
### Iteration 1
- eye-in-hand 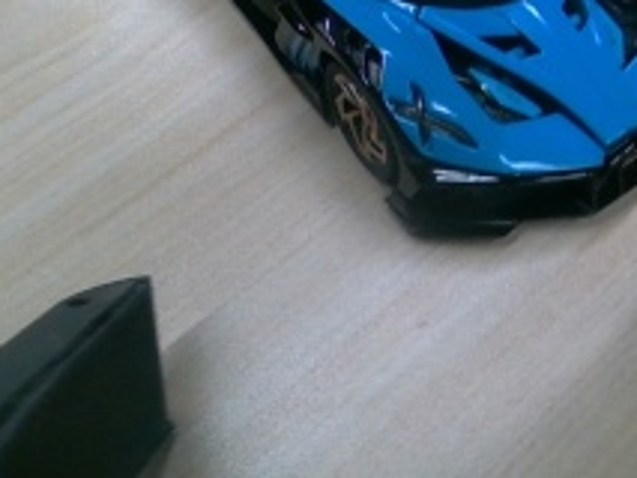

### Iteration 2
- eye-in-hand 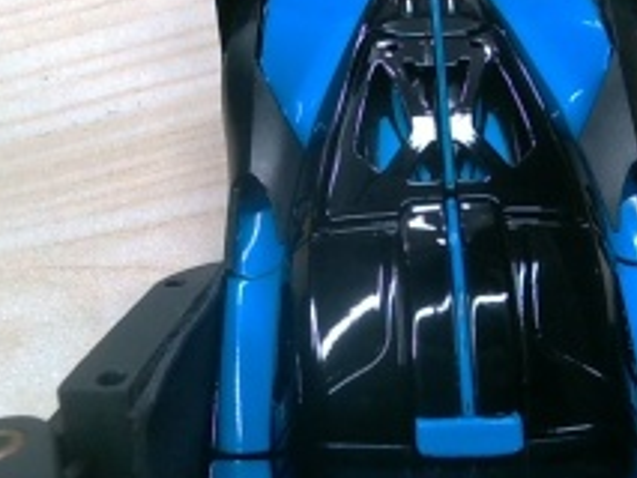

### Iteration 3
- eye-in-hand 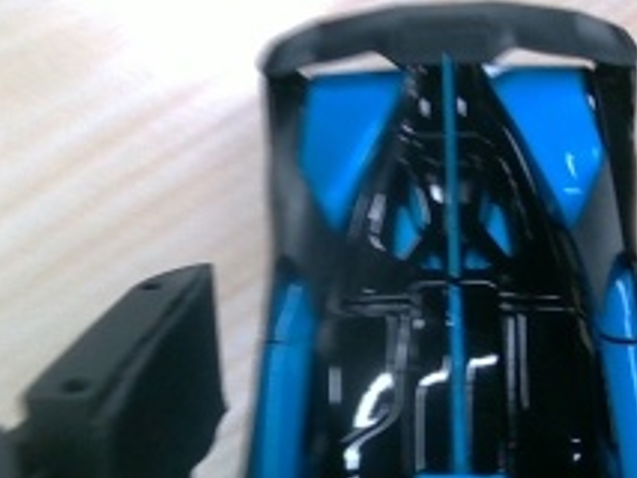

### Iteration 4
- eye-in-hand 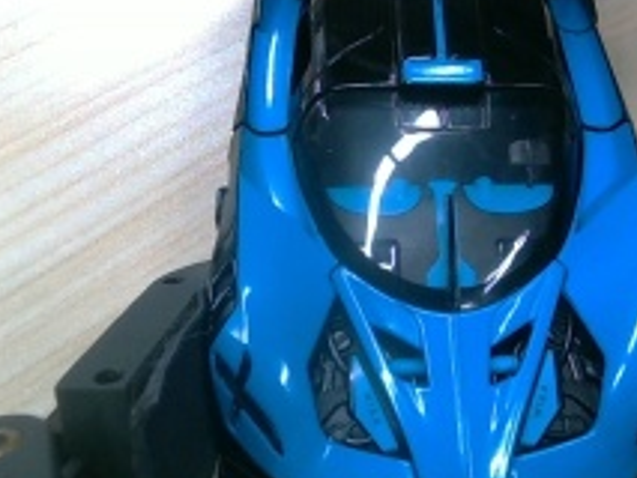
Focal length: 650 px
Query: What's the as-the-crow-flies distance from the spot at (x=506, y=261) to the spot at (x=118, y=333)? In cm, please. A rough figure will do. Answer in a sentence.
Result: A straight line from the spot at (x=506, y=261) to the spot at (x=118, y=333) would be 5 cm long.
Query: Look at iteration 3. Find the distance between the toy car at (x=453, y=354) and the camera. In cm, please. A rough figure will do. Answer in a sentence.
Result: In camera coordinates, the toy car at (x=453, y=354) has a depth of 8 cm.
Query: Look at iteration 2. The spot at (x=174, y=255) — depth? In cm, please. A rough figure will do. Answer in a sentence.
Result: The z-distance from the camera to the spot at (x=174, y=255) is 12 cm.
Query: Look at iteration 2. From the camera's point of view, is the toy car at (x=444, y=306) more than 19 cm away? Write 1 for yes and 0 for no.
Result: 0
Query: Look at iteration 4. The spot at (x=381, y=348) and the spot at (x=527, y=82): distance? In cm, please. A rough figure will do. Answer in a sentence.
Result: The direct distance between the spot at (x=381, y=348) and the spot at (x=527, y=82) works out to 4 cm.
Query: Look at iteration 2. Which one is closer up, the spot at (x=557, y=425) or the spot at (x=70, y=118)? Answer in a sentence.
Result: Measured from the camera, the closer of the spot at (x=557, y=425) and the spot at (x=70, y=118) is the spot at (x=557, y=425).
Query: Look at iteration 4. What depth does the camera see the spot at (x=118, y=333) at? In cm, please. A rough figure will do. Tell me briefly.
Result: The depth at the spot at (x=118, y=333) is 7 cm.
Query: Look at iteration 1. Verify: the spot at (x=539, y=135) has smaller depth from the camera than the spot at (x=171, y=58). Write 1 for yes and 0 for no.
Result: 1
